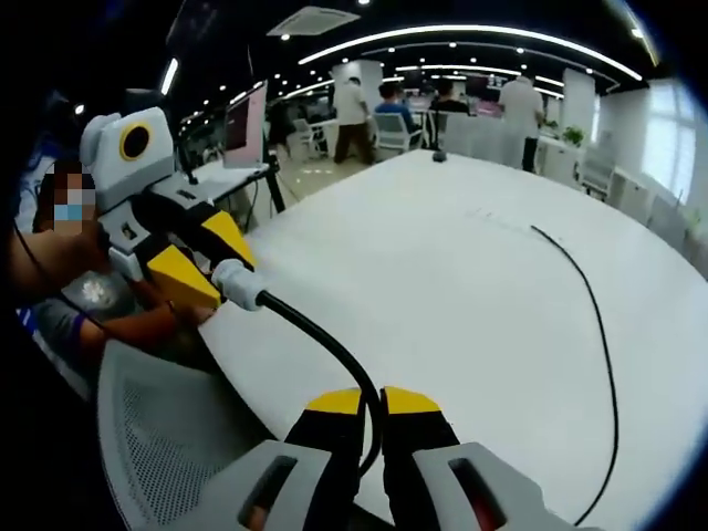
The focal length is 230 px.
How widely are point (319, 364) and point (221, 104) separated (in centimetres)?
635.9

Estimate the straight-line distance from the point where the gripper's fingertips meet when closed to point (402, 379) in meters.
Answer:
0.14

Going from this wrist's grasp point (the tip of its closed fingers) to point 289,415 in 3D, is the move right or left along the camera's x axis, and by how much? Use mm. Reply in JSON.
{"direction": "left", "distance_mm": 90}

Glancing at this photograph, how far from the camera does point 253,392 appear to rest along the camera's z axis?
0.810ft

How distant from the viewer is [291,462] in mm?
46

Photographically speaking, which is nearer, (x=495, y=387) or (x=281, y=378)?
(x=495, y=387)

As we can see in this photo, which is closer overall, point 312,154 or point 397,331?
point 397,331

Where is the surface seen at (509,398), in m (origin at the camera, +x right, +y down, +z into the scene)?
(0.165, 0.142, 0.202)

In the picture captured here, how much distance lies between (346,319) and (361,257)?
0.14 m

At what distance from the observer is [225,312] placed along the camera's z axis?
35.7 cm

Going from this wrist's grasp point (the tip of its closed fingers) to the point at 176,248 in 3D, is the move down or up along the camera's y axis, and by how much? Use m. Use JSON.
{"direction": "up", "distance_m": 0.077}

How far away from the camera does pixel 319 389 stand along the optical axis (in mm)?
248

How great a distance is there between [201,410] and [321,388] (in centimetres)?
16.4

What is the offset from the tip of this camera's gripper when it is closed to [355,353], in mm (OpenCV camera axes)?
(-15, 37, 157)

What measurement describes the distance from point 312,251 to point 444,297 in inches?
10.55

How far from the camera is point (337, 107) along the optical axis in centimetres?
283.6

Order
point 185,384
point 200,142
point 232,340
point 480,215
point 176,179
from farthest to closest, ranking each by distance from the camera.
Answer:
point 200,142
point 480,215
point 232,340
point 185,384
point 176,179

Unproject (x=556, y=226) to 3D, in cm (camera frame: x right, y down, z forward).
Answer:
(50.3, -12.8, 44.9)

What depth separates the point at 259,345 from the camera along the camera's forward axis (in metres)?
0.30

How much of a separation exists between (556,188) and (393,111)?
7.423ft

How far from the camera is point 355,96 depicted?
264.2cm

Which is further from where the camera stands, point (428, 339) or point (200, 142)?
point (200, 142)

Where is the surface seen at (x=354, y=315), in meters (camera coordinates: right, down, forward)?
(-0.014, 0.058, 0.328)

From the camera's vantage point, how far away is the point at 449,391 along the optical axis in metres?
0.23

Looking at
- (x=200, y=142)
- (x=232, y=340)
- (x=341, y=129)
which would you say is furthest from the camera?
(x=200, y=142)

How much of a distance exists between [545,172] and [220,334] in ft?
11.38

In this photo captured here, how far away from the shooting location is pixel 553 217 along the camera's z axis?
484mm
